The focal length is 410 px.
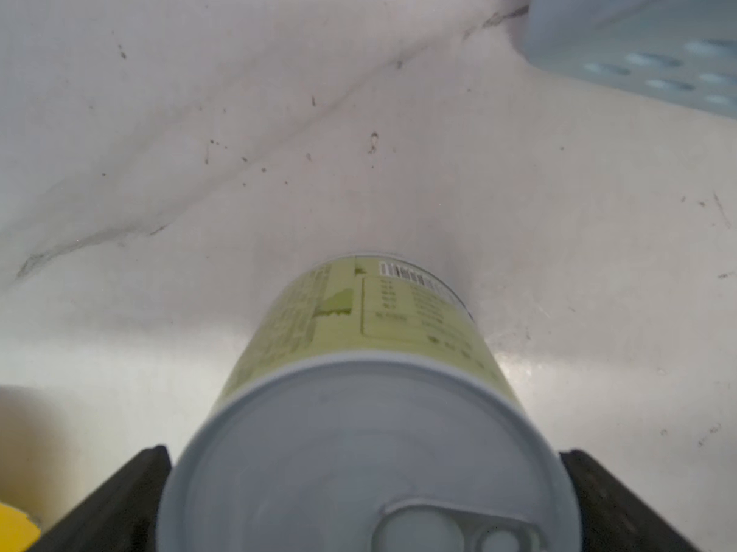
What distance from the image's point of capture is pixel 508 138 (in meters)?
0.11

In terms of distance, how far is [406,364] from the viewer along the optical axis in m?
0.07

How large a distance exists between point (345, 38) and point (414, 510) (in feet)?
0.34

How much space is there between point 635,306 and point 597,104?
0.196 ft

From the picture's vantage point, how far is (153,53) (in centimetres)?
10.7

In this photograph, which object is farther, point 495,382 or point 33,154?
point 33,154

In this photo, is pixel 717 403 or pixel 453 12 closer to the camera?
pixel 453 12

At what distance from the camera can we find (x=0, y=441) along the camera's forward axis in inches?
5.62

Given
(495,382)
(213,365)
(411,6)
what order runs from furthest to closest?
1. (213,365)
2. (411,6)
3. (495,382)

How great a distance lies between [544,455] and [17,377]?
15.8cm

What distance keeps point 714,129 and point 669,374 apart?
0.07 m

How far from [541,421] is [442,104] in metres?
0.10

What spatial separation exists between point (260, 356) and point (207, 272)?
0.183 feet

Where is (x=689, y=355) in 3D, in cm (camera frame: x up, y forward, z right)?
(-2.4, 13.4, 10.3)

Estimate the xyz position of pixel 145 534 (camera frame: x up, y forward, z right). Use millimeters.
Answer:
(-52, 92, -48)

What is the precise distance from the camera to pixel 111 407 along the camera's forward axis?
139mm

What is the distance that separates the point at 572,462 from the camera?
0.10 metres

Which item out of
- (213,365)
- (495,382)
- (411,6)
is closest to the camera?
(495,382)

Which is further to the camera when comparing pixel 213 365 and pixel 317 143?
pixel 213 365

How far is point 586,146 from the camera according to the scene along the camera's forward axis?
0.378ft

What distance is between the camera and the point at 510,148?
4.53 inches

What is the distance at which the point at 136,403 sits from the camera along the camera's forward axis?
139mm

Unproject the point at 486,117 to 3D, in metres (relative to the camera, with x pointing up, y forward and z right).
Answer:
(0.042, 0.113, 0.033)
